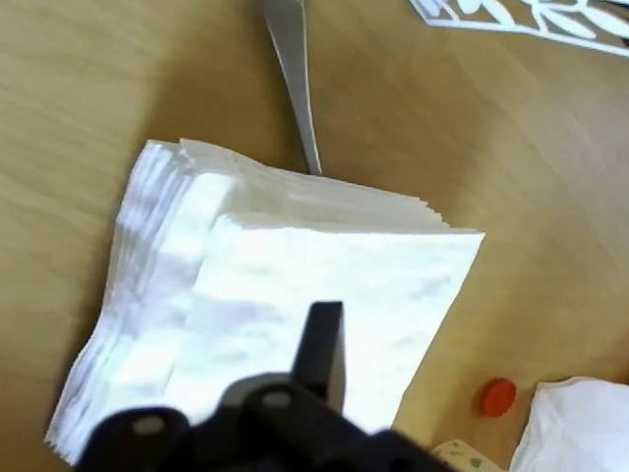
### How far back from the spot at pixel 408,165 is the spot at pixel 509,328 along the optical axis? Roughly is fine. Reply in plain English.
Around 10 centimetres, I think.

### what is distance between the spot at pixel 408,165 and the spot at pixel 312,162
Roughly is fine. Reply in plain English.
It's about 6 centimetres.

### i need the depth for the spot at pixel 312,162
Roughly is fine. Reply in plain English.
The camera is 37 centimetres from the spot at pixel 312,162.

